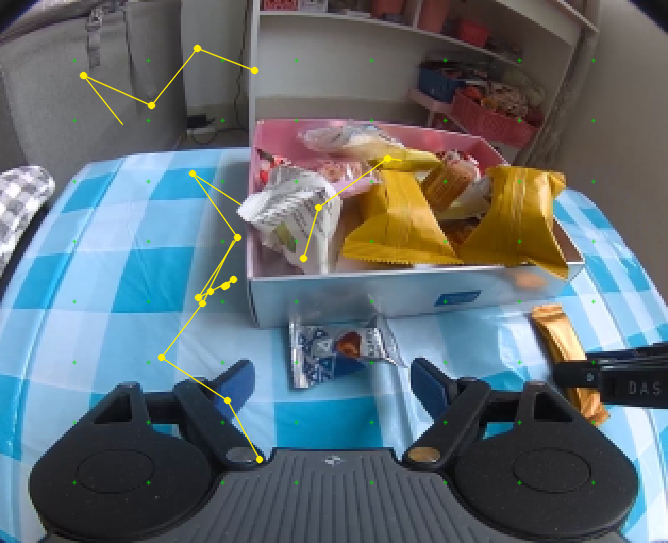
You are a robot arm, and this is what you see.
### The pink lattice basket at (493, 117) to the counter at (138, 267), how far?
roughly 101.0 centimetres

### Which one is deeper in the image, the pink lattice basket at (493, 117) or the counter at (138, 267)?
the pink lattice basket

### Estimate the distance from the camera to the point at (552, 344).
roughly 18.2 centimetres

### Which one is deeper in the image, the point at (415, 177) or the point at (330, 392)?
the point at (415, 177)

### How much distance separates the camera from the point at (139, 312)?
roughly 16.9 centimetres

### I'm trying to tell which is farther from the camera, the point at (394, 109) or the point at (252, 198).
the point at (394, 109)

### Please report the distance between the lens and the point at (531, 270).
roughly 17.7 centimetres

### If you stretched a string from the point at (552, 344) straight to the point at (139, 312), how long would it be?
roughly 28.1 centimetres

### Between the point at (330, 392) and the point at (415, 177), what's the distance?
roughly 18.0 centimetres

